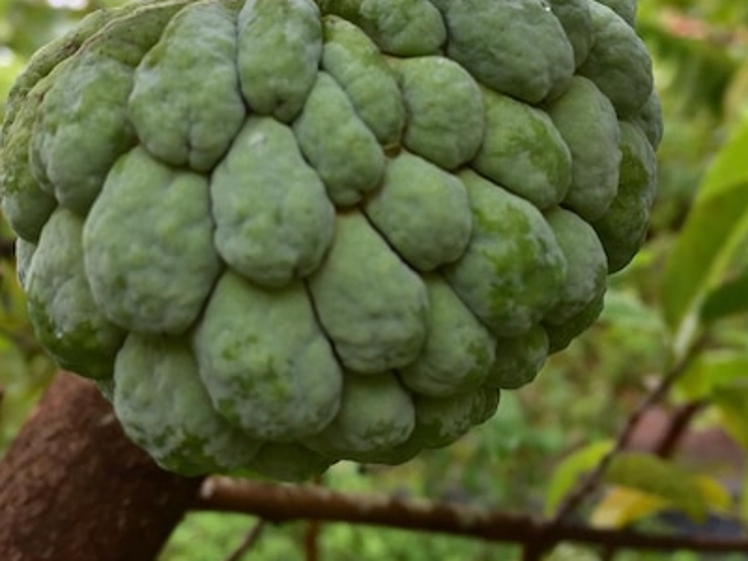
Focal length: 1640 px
**Question:** Camera distance of the sugar apple fruit at x=335, y=193?
1: 4 inches
2: 8 inches
3: 6 inches
4: 3 inches
**Answer:** 2

**Question:** how far is it the surface at x=707, y=245 to the sugar apple fruit at x=335, y=193
1: 8 inches
2: 17 inches
3: 25 inches
4: 12 inches
**Answer:** 1

**Question:** Tell me the distance between the camera and the surface at x=707, y=245.
1: 7 inches
2: 16 inches
3: 35 inches
**Answer:** 2

**Question:** how far away is the surface at x=101, y=159 from the surface at x=593, y=268
1: 2 inches
2: 3 inches
3: 1 inch
**Answer:** 2

